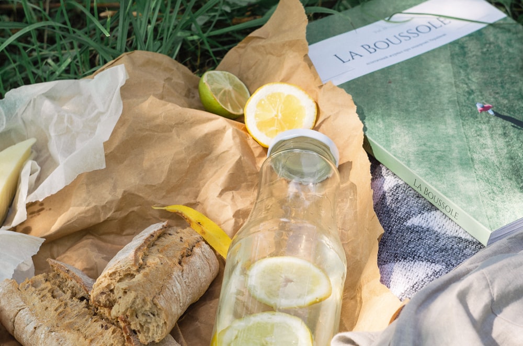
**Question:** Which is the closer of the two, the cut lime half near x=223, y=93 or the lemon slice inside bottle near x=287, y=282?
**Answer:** the lemon slice inside bottle

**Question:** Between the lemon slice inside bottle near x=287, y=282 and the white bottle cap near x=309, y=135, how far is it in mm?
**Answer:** Estimated: 128 mm.

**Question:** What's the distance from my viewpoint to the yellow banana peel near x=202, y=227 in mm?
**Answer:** Close to 623 mm.

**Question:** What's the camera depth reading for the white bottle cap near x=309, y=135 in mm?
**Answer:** I'd estimate 627 mm.

